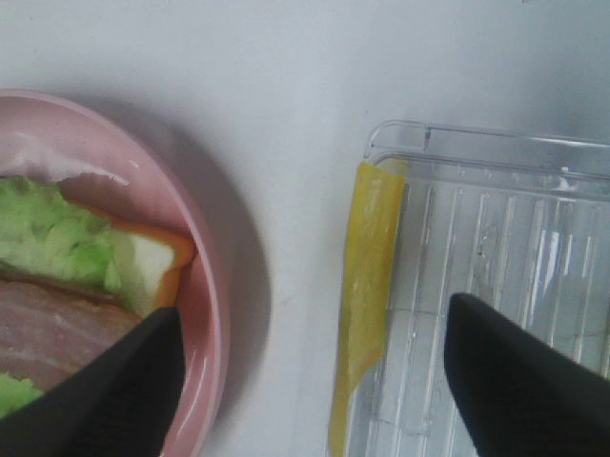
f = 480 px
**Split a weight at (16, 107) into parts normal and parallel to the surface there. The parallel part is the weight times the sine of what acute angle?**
About 67 deg

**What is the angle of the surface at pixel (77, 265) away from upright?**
About 85 deg

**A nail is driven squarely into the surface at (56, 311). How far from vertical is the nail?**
About 8 deg

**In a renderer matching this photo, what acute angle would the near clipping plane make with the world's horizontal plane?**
About 11 deg

